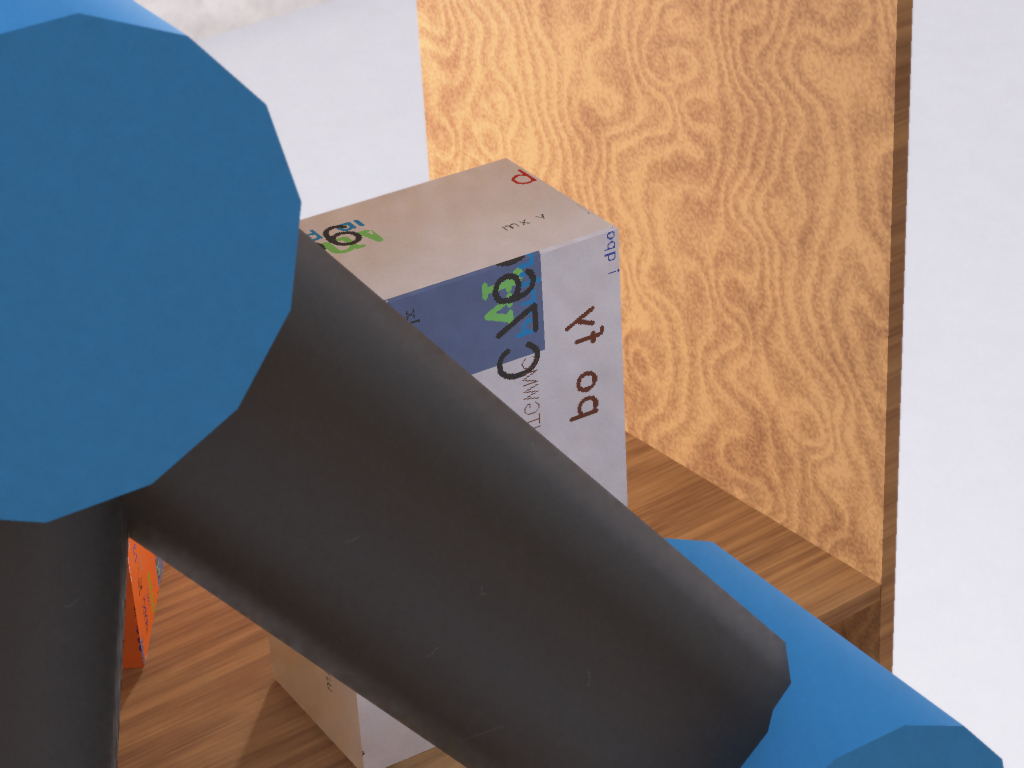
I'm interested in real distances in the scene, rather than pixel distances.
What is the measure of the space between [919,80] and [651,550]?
3.83 metres

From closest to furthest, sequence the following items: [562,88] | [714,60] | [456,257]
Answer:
1. [456,257]
2. [714,60]
3. [562,88]

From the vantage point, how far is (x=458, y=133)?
918 mm

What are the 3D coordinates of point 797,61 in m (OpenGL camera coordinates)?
(0.086, 0.097, -0.746)

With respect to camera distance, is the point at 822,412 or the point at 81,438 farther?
the point at 822,412

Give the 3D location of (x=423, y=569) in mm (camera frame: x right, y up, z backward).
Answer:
(-16, -34, -459)

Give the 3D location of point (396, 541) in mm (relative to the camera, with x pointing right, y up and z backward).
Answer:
(-21, -29, -453)

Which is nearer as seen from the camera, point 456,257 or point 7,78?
point 7,78

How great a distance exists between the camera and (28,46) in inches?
14.30

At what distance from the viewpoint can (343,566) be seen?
0.45m

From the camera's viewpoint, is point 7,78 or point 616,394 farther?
point 616,394

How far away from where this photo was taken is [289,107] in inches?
168.31

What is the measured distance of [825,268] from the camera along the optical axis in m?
0.77

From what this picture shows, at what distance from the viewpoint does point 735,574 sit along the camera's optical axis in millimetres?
585

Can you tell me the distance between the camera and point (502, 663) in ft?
1.57

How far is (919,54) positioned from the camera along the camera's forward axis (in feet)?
14.23

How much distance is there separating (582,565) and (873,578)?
33.5 cm

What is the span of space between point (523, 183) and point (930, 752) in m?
0.25

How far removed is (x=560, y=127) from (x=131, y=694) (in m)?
0.25

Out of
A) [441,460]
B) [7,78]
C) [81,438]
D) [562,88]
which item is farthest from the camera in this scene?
[562,88]

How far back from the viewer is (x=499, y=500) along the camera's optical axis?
46.8 centimetres

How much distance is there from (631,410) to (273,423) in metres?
0.46

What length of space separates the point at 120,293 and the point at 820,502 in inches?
17.99
